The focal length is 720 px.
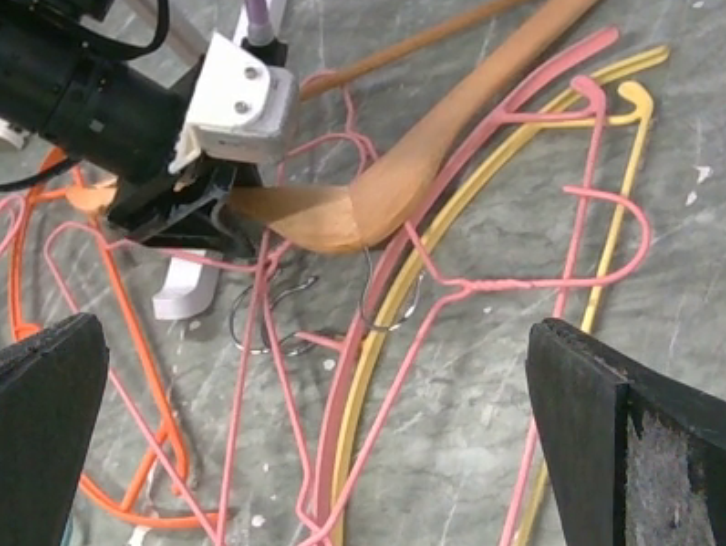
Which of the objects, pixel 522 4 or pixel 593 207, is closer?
pixel 593 207

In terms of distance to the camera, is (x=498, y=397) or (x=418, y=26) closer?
(x=498, y=397)

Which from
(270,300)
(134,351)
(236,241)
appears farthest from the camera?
(134,351)

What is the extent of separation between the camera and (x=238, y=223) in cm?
42.0

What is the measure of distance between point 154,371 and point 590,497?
1.291ft

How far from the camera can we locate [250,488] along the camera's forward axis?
413 millimetres

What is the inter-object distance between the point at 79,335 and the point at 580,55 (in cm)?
36.2

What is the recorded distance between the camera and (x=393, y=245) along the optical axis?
1.378 ft

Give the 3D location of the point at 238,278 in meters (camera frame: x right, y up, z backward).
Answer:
(-0.085, -0.003, -0.485)

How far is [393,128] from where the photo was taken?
48.0 cm

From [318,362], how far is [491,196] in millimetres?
142

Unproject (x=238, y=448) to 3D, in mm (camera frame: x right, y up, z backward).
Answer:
(-74, -104, -428)

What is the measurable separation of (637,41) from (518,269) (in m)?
0.159

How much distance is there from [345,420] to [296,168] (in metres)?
0.194

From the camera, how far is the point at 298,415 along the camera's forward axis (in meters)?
0.409

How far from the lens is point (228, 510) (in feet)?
1.355

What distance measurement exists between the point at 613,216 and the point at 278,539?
248mm

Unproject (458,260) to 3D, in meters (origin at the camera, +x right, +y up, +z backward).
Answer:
(0.055, 0.008, -0.416)

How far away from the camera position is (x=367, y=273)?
0.440m

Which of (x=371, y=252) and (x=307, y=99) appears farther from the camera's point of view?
(x=307, y=99)

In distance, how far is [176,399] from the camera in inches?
18.28

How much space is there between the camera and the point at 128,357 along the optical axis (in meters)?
0.500

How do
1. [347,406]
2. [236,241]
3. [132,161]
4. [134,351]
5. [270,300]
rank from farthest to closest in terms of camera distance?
[134,351] → [270,300] → [236,241] → [347,406] → [132,161]
